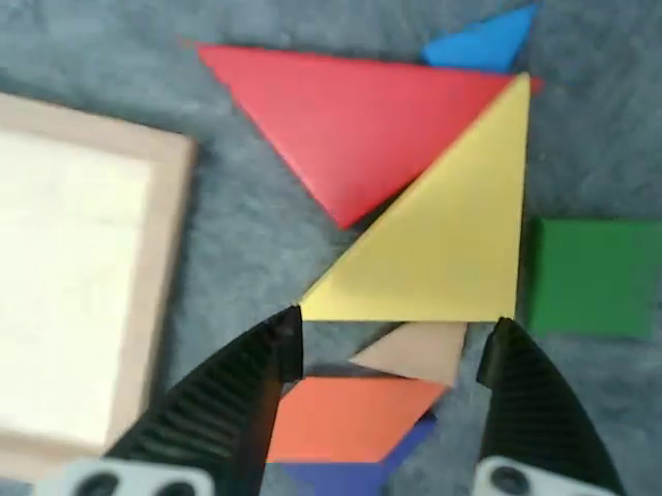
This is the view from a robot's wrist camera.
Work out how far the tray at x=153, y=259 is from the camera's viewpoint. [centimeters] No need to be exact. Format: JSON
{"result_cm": 14}

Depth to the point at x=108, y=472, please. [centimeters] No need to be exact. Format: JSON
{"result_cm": 7}

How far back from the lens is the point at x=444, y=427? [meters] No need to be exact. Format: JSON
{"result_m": 0.16}

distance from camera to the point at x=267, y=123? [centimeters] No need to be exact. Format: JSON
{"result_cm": 14}

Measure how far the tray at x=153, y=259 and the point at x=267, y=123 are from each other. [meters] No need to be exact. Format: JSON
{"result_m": 0.05}

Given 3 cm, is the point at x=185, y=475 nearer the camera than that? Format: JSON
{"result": false}

